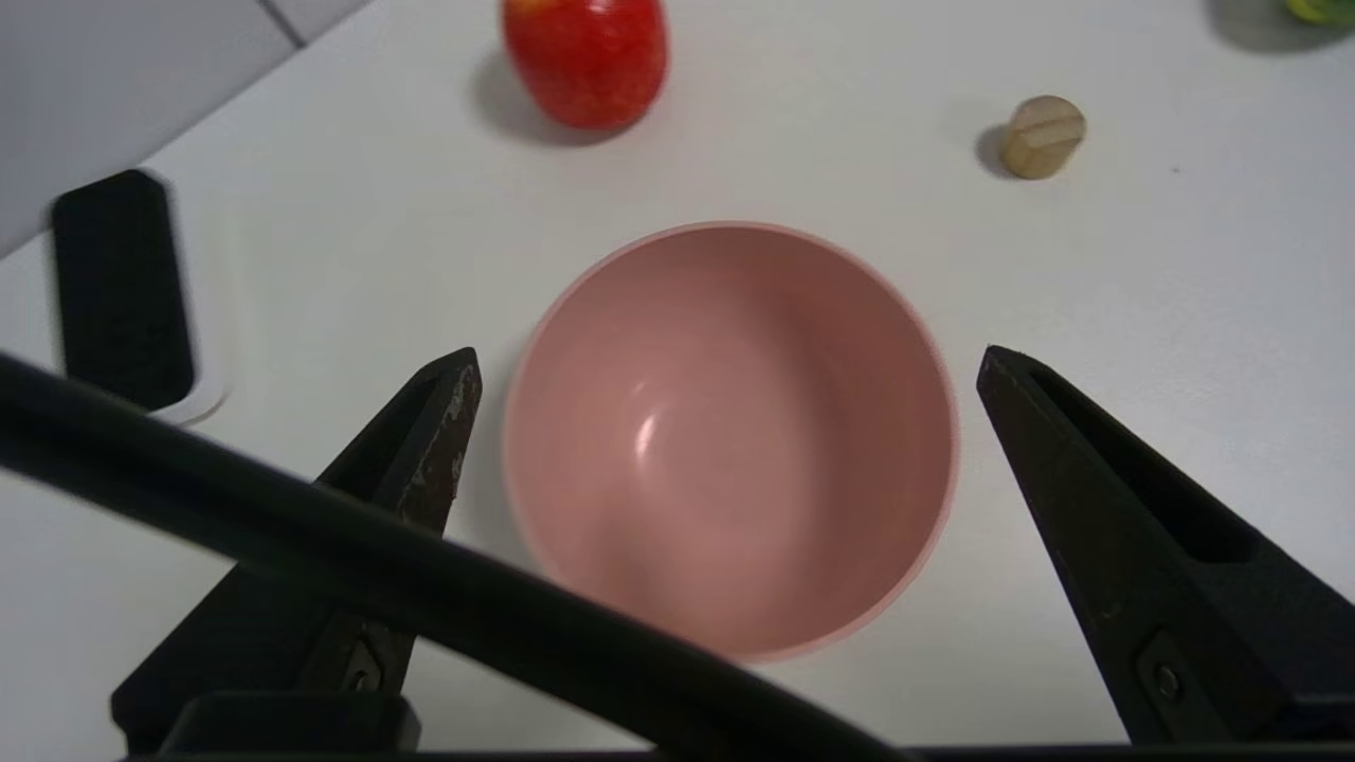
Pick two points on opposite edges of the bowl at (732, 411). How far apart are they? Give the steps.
Real size ≈ 14.8 cm
Edge pixels: (528, 342), (942, 522)
Size in pixels = √((942 - 528)² + (522 - 342)²) = 451 px
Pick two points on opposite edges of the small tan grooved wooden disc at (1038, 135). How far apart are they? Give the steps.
Real size ≈ 3.1 cm
Edge pixels: (1010, 119), (1071, 154)
Size in pixels = √((1071 - 1010)² + (154 - 119)²) = 70 px
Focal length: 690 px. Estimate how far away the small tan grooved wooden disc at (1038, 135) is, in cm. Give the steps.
Depth = focal length × real size / size in pixels = 690 × 3.1 / 70 = 30.6 cm
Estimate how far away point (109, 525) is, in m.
0.312
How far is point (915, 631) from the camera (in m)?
0.266
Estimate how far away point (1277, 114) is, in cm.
31.7
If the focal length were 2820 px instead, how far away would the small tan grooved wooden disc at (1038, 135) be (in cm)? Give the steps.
Depth = focal length × real size / size in pixels = 2820 × 3.1 / 70 = 124.9 cm
